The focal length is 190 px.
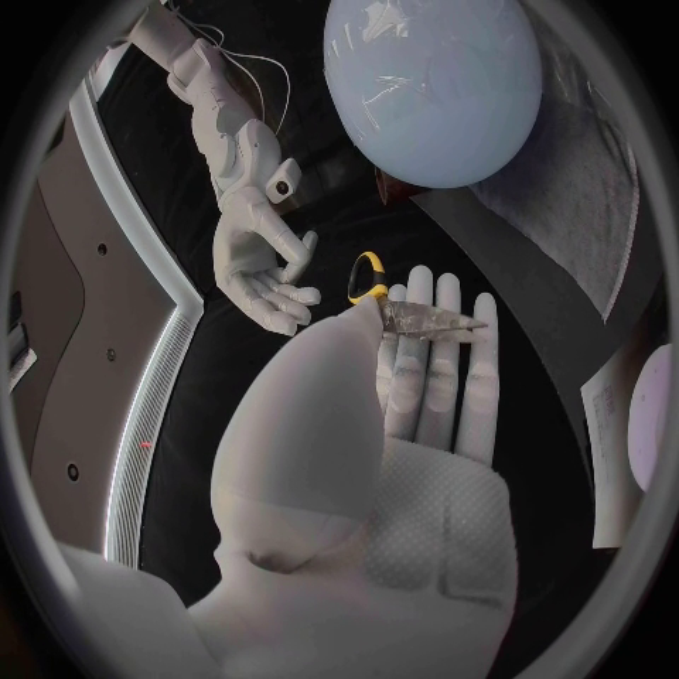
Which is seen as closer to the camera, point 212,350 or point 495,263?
point 495,263

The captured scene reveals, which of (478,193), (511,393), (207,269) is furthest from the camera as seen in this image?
(207,269)

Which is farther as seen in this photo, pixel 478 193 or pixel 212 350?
pixel 212 350

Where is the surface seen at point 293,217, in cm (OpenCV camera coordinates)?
(-31.5, -65.2, 115.7)

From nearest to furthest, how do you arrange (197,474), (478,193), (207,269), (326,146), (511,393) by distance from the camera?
(478,193), (511,393), (197,474), (326,146), (207,269)

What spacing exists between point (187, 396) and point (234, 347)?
399 mm

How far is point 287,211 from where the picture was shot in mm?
1126

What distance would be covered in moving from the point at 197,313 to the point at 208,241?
493 millimetres

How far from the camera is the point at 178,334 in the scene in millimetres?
1129

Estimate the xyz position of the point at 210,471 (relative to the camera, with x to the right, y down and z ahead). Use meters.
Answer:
(-0.539, 0.436, 0.613)

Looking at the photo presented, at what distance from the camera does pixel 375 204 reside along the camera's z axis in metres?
1.14

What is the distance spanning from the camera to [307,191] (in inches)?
42.13

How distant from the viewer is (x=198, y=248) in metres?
1.10

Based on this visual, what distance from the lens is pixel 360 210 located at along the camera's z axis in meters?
1.17

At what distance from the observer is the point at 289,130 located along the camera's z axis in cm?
81.4

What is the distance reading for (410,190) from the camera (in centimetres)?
35.1

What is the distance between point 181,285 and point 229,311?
0.49 m

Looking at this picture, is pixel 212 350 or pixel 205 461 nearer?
pixel 205 461

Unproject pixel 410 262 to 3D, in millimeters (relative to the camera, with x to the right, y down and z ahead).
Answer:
(307, -273, 787)

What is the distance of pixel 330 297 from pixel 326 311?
2.76 inches

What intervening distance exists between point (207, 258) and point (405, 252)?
1.34 m

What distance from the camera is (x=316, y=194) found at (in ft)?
3.58

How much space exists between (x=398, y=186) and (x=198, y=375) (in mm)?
1228
